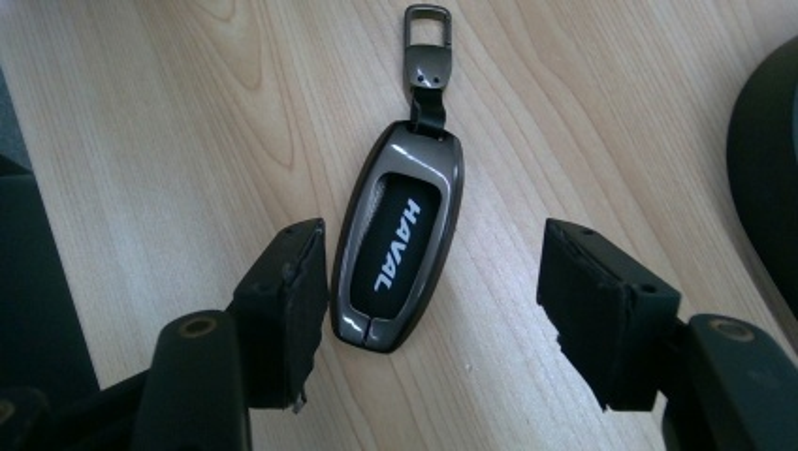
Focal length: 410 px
width of the key fob (millimeters):
40
the key fob located at (398, 232) to the metal clip located at (428, 59) dist (millimeters):
75
the key fob longest dimension (millimeters):
82
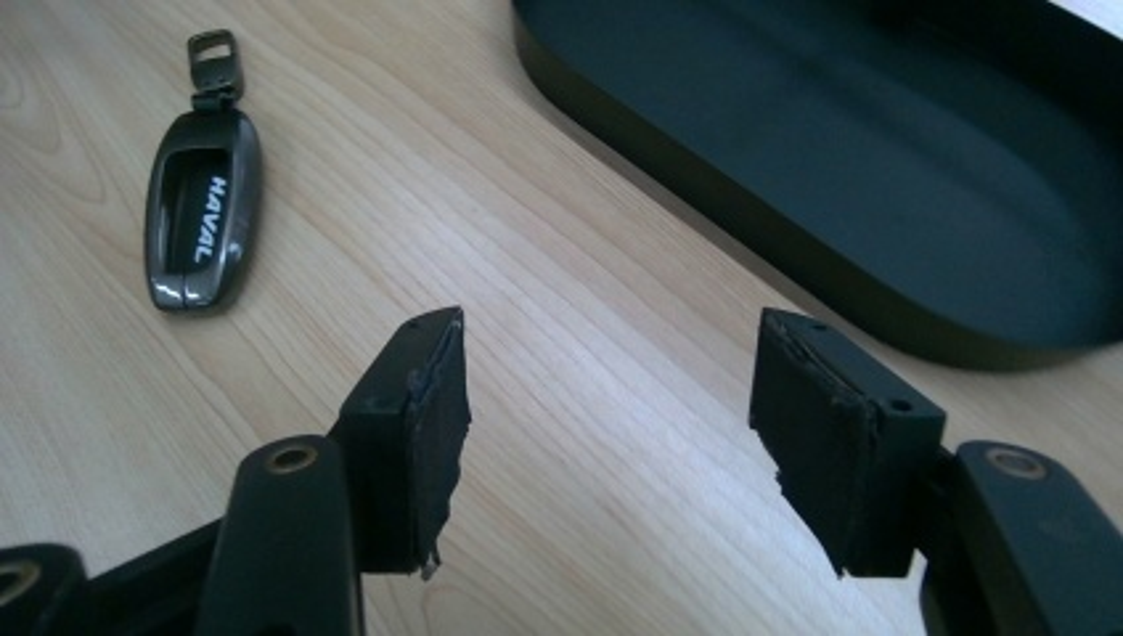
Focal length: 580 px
width of the glossy black key fob (millimeters):
40
